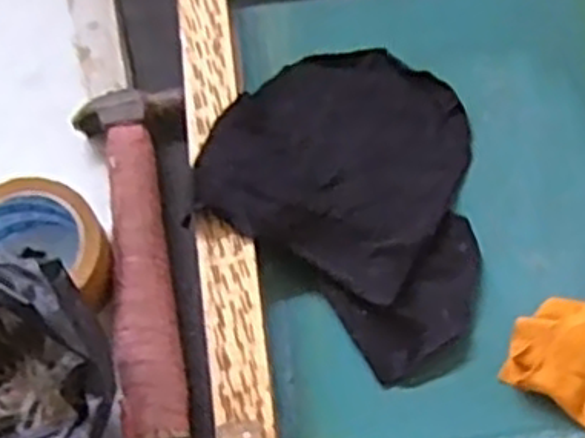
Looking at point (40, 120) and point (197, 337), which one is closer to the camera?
point (197, 337)

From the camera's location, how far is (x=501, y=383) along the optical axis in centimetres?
57.0

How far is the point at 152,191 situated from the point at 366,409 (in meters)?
0.204

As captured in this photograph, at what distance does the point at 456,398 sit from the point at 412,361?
0.037m

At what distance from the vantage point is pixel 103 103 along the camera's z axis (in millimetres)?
653

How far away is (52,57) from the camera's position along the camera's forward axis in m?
0.699

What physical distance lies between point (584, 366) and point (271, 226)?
219 millimetres

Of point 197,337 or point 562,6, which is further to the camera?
point 562,6

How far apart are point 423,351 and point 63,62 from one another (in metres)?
0.346

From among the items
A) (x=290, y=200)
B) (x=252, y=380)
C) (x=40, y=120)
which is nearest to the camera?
(x=252, y=380)

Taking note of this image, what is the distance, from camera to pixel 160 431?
0.550 m

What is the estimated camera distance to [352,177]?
625 millimetres

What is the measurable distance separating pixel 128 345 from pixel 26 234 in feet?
0.415

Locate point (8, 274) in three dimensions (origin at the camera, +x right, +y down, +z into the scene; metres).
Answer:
(-0.149, 0.030, 0.490)

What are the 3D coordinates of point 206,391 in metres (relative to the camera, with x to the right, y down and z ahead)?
(-0.053, 0.106, 0.559)

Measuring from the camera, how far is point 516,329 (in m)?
0.581

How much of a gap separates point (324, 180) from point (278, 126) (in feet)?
0.173

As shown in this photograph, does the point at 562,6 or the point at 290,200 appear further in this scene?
the point at 562,6

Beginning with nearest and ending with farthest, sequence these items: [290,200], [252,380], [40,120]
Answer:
[252,380] < [290,200] < [40,120]

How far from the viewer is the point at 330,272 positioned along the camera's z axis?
23.24 inches

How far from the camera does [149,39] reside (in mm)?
698

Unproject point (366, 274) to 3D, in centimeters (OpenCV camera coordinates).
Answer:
(4.9, 3.6, 59.3)

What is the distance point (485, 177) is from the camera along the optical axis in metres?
0.630
